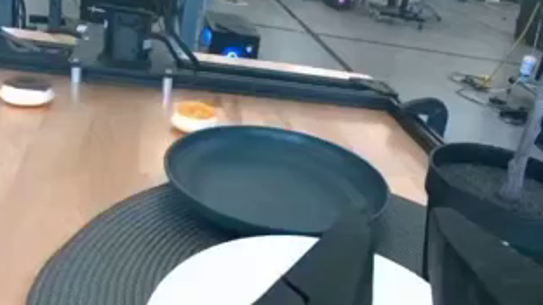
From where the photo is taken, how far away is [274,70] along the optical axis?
81.5 cm

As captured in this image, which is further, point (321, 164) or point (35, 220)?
point (321, 164)

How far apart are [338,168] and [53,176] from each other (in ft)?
0.826

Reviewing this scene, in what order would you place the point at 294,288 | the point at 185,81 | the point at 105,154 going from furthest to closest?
the point at 185,81
the point at 105,154
the point at 294,288

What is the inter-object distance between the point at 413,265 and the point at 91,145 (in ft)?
1.043

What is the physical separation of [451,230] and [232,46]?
3.079 m

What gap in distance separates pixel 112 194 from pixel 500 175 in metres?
0.313

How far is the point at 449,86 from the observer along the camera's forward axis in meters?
4.027

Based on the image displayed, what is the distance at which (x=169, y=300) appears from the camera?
0.332 meters

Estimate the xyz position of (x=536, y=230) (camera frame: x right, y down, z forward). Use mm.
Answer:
(163, 48, 330)

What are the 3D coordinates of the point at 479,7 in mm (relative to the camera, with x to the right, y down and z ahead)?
(1699, -1182, 4420)

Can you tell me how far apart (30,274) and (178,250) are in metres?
0.096

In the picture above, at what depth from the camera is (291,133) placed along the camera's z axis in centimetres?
57.0

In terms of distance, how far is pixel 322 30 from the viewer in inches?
156.84

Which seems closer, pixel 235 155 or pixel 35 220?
pixel 35 220

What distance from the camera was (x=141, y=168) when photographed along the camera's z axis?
1.734 feet

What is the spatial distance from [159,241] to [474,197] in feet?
0.742

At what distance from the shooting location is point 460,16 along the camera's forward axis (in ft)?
14.545

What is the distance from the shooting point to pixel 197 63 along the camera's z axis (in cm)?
77.1

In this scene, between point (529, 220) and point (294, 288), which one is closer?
point (294, 288)

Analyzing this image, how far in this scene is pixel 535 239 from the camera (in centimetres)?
33.3

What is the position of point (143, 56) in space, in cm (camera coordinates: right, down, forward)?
(-16.2, -12.4, 75.0)

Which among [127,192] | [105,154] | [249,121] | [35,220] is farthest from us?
[249,121]
